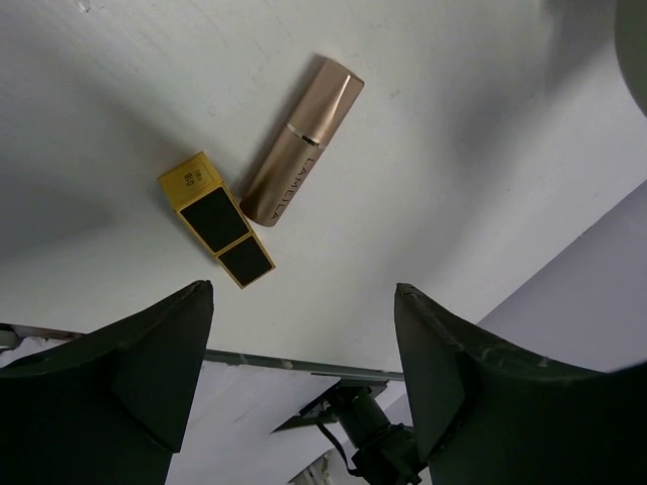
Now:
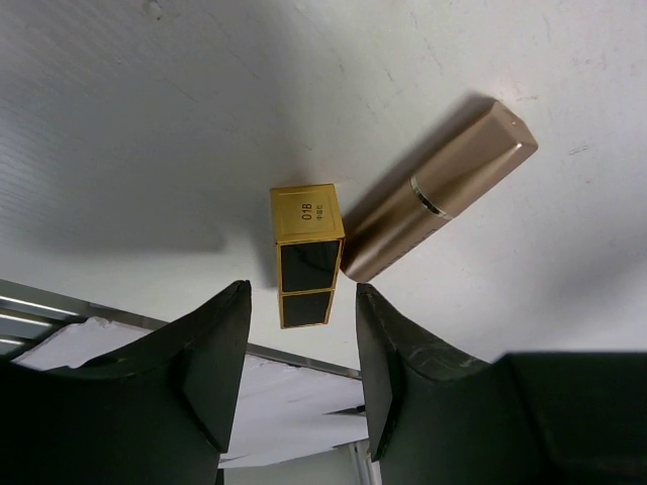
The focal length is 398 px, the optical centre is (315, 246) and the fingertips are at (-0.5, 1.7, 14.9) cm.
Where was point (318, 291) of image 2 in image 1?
[242, 240]
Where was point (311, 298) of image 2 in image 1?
[242, 249]
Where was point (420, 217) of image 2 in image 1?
[297, 149]
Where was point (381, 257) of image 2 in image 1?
[276, 195]
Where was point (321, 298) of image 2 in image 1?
[250, 246]
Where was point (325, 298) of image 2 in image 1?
[253, 245]
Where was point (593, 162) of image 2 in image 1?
[408, 103]
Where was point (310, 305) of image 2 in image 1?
[247, 256]
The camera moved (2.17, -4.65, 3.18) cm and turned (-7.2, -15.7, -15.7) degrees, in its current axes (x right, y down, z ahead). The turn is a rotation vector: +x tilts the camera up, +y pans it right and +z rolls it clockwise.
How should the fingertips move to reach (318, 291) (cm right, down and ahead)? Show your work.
In image 1: (242, 240)
Lens distortion: small
Without the rotation = (242, 240) rotated by (7.2, 15.7, 15.7) degrees = (362, 186)
Parallax in y = 186 - 291 = -105 px
Pixels from centre = 186 - 246 = -60 px
Depth = (focal length × move down - pixels from centre × move ahead) / parallax = (398 × (-4.65) - (-60) × 3.18) / (-105) = (-1850.7 - (-190.8)) / (-105) = -1659.9 / (-105) = 15.8 cm
Right of the camera = (x - centre x) × depth / focal length = (318 - 315) × 15.8 / 398 = 0.1 cm
Down from the camera = (y - centre y) × depth / focal length = (291 - 246) × 15.8 / 398 = 1.8 cm
Offset = (right, down, depth) - fingertips = (0.1, 1.8, 15.8) - (-0.5, 1.7, 14.9) = (0.6, 0.1, 0.9) cm
Is that point where the fingertips would close? yes
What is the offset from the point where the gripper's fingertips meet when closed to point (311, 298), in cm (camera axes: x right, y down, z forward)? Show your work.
In image 1: (242, 249)
Lens distortion: small
Without the rotation = (242, 249) rotated by (7.2, 15.7, 15.7) degrees = (359, 194)
Parallax in y = 194 - 298 = -104 px
Pixels from centre = 194 - 246 = -52 px
Depth = (focal length × move down - pixels from centre × move ahead) / parallax = (398 × (-4.65) - (-52) × 3.18) / (-104) = (-1850.7 - (-165.36)) / (-104) = -1685.34 / (-104) = 16.2 cm
Right of the camera = (x - centre x) × depth / focal length = (311 - 315) × 16.2 / 398 = -0.2 cm
Down from the camera = (y - centre y) × depth / focal length = (298 - 246) × 16.2 / 398 = 2.1 cm
Offset = (right, down, depth) - fingertips = (-0.2, 2.1, 16.2) - (-0.5, 1.7, 14.9) = (0.3, 0.4, 1.3) cm
Is that point where the fingertips would close? maybe
